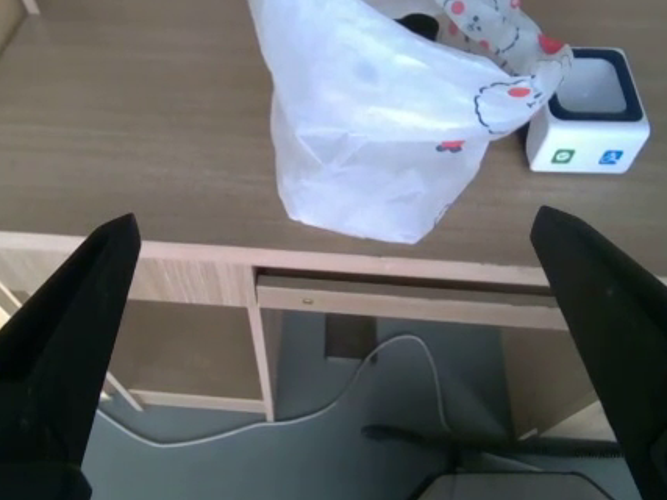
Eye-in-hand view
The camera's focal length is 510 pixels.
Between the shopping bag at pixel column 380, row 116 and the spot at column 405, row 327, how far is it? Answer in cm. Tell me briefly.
It comes to 89.7 cm.
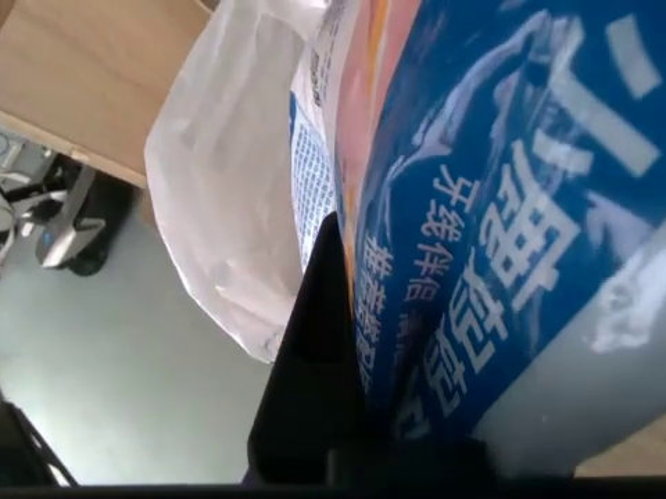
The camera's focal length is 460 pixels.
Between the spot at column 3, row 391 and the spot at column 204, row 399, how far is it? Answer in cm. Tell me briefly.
It comes to 141.8 cm.
